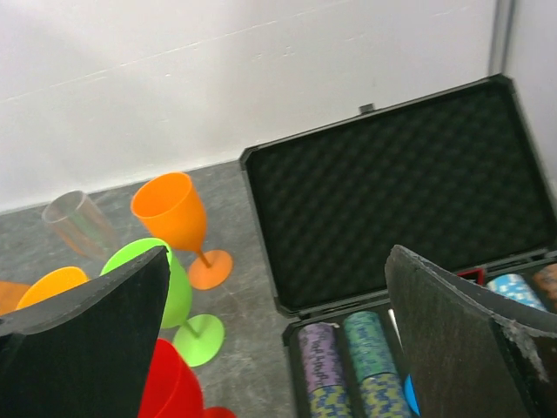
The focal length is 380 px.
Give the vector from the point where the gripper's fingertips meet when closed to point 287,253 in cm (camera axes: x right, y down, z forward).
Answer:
(1.2, 3.7, 30.6)

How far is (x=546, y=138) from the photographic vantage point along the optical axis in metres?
0.573

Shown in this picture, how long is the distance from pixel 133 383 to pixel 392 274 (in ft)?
0.308

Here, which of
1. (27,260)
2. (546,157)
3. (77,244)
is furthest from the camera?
(27,260)

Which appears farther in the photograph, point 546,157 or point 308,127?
point 308,127

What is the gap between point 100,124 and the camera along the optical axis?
2.535 ft

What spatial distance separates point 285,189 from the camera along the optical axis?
1.518 feet

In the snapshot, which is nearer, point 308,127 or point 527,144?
point 527,144

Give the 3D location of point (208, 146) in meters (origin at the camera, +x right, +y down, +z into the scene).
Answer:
(-0.149, -0.133, 0.805)

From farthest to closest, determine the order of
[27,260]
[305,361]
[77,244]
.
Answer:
[27,260], [77,244], [305,361]

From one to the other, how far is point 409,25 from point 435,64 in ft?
0.301

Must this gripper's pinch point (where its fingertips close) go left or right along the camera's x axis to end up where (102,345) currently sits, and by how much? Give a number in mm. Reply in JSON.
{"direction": "left", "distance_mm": 43}

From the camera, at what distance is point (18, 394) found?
0.064 metres

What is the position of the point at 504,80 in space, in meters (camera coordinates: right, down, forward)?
(0.258, -0.147, 0.426)

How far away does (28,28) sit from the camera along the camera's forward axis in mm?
646

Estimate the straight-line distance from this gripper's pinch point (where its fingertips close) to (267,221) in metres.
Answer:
0.309

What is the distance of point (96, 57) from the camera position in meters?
0.679

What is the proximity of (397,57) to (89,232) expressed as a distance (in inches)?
22.66

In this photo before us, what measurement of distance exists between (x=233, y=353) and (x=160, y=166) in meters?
0.501

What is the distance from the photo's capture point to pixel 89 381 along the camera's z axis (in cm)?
8.6

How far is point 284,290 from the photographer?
17.54 inches

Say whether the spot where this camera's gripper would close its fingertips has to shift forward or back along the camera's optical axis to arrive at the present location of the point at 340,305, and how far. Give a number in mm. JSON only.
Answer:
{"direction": "forward", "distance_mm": 276}

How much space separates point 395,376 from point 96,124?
0.723 m

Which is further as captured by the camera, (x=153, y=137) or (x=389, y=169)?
(x=153, y=137)

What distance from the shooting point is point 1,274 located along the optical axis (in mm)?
732

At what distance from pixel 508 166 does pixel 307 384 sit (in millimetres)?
328

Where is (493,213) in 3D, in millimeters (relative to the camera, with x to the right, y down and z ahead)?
(246, 5, 426)
